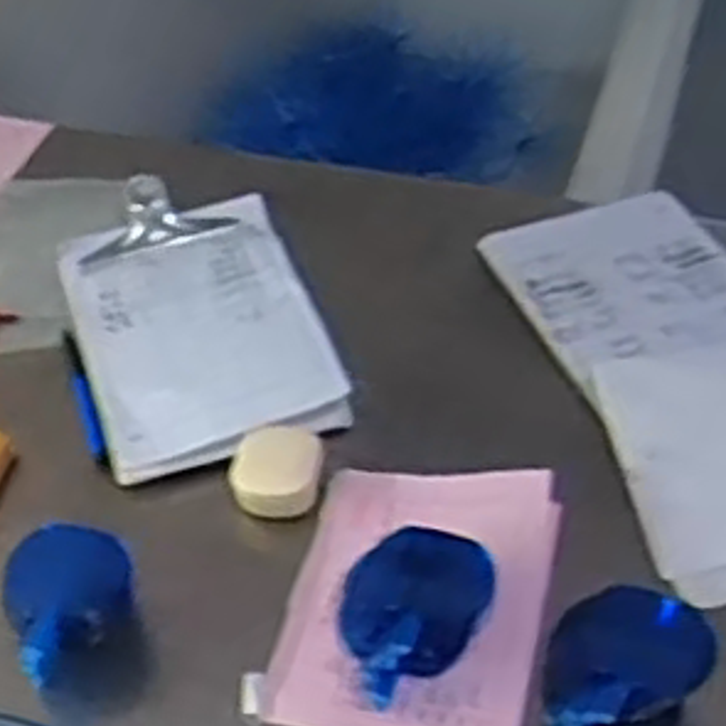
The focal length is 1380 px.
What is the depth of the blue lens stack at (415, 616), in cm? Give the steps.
Opposite edges: (391, 532), (390, 705)
Physical span ≈ 9.0 cm
Span in pixels = √((391 − 390)² + (705 − 532)²) = 173 px
Depth = focal length × physical span / span in pixels = 1380 × 9.0 / 173 = 71.8 cm
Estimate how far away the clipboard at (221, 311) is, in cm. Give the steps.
Opposite edges: (136, 175), (221, 461)
Physical span ≈ 19.5 cm
Span in pixels = √((221 − 136)² + (461 − 175)²) = 298 px
Depth = focal length × physical span / span in pixels = 1380 × 19.5 / 298 = 90.3 cm
